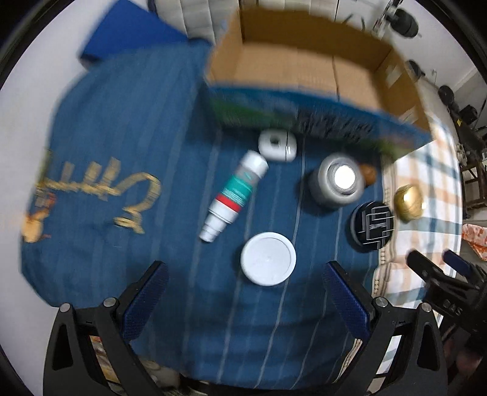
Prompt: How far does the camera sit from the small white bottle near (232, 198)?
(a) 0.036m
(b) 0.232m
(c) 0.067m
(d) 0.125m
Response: (b) 0.232m

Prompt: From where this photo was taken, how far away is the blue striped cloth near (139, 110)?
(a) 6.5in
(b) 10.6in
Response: (b) 10.6in

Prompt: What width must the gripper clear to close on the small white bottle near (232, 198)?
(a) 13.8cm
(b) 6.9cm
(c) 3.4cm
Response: (c) 3.4cm

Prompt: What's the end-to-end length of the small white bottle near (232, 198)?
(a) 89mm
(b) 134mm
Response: (b) 134mm

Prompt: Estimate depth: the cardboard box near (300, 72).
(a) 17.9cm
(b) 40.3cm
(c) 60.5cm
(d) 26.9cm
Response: (d) 26.9cm

